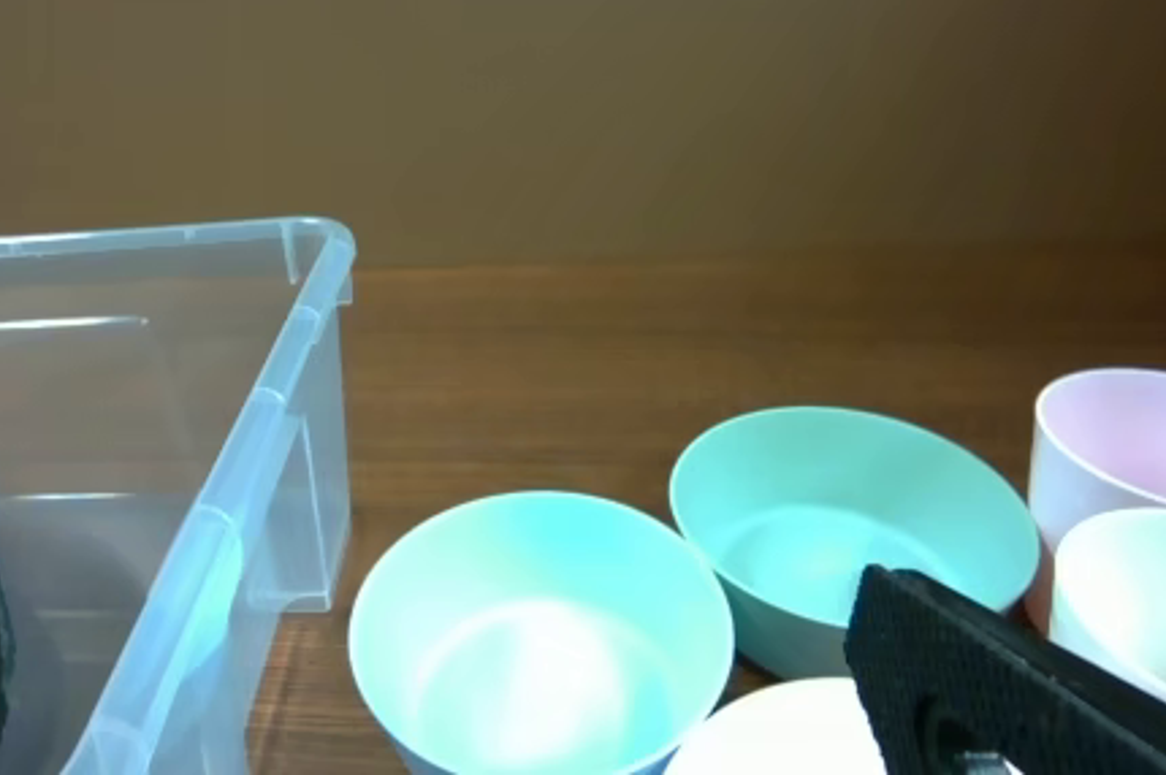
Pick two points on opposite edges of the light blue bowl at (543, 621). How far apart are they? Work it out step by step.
Physical size ≈ 11.8 cm
Edges: (351, 632), (730, 632)
Size in pixels = 730 − 351 = 379 px
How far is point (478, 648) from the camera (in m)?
0.319
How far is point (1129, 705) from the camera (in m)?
0.064
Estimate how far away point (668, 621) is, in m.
0.303
